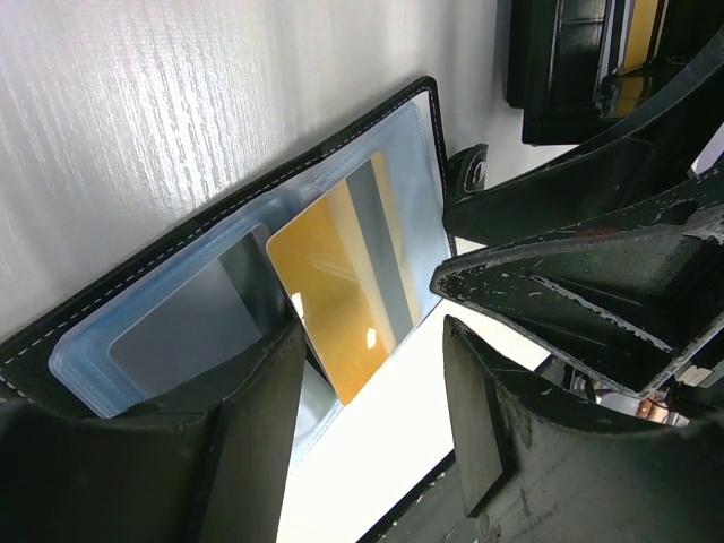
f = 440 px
For a person standing where the camera is and facing the same way, which hand, left or right, is farther from the card holder near column 164, row 317?
(A) left
(B) right
-> B
Someone sees this photo directly on a screen. Which half, right or left, should they look at to find the part of the card holder near column 164, row 317?
(A) right
(B) left
-> B
